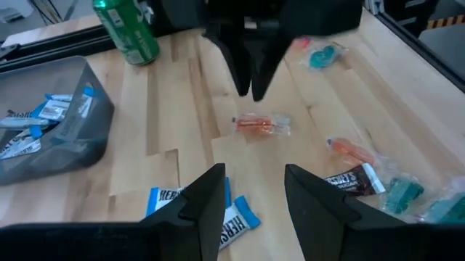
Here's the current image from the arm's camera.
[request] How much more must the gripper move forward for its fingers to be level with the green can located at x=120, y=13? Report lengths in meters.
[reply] Looks like 0.282 meters.
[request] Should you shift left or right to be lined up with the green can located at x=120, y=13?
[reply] Left, that's it.
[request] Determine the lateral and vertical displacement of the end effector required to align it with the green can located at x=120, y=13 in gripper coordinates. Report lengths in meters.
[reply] You'd move 0.178 meters to the left and 0.103 meters up.
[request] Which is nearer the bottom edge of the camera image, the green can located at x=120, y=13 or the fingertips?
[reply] The fingertips are closer to the bottom edge than the green can located at x=120, y=13.
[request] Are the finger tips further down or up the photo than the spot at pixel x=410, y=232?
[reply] The finger tips are further up in the photo.
